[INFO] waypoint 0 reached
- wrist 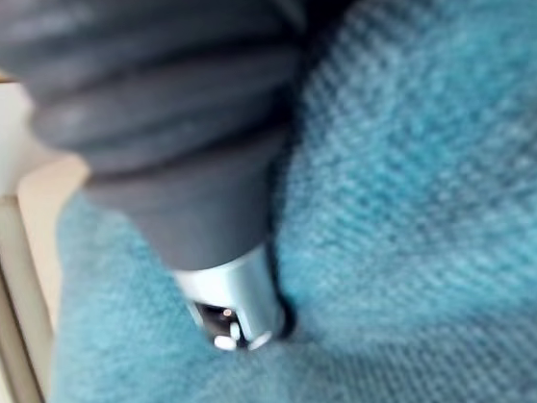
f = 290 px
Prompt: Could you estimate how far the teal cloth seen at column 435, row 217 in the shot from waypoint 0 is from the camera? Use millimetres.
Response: 61

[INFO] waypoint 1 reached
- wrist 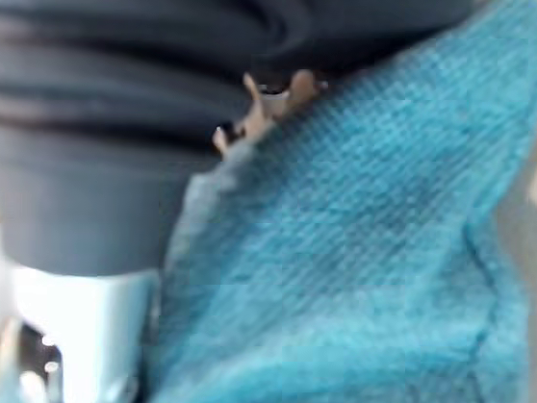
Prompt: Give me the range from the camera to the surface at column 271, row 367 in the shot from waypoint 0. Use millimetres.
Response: 75

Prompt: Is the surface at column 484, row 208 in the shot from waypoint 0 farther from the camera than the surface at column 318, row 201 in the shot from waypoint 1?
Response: no

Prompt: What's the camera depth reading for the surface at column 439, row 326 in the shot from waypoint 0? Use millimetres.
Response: 65

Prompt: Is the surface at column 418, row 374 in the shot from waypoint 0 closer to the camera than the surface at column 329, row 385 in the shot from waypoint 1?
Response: yes

